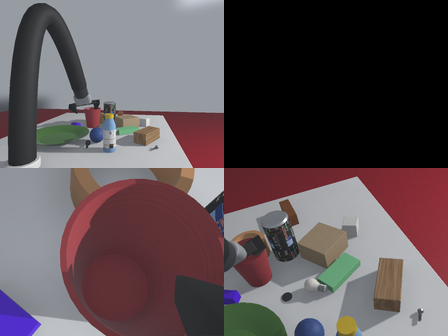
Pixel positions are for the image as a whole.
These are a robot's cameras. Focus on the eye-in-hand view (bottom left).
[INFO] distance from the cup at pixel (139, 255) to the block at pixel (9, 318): 0.107 metres
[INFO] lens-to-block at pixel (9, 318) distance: 0.177 metres
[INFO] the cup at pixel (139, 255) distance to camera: 0.217 metres
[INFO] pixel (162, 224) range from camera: 0.173 metres
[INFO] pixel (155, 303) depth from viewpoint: 0.199 metres
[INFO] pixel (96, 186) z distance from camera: 0.192 metres
